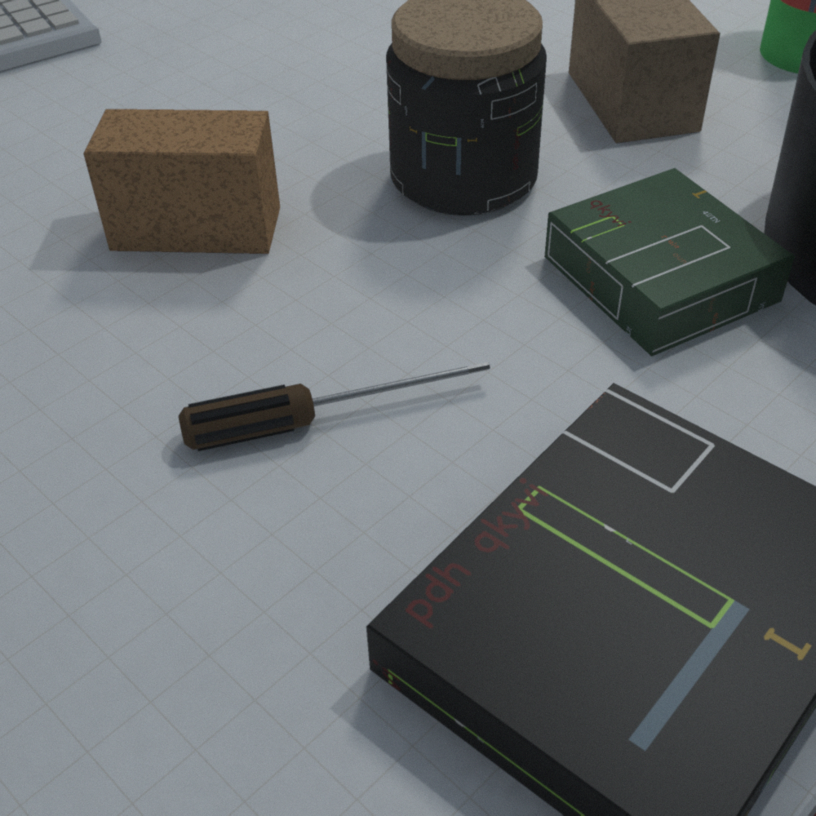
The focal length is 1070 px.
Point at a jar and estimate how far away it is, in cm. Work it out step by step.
Location: (465, 103)
Endpoints: (388, 107), (542, 107)
Size in the image = 542 − 388 = 154 px
True size ≈ 7.9 cm
Distance from the camera = focal length × true size ÷ size in the image = 1070 × 7.9 ÷ 154 = 54.9 cm
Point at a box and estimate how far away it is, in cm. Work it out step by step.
Location: (184, 180)
Endpoints: (90, 180), (276, 182)
Size in the image = √((276 − 90)² + (182 − 180)²) = 186 px
True size ≈ 9.3 cm
Distance from the camera = focal length × true size ÷ size in the image = 1070 × 9.3 ÷ 186 = 53.5 cm
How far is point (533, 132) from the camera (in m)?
0.556
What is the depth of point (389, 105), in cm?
55.8
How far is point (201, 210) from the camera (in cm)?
53.8
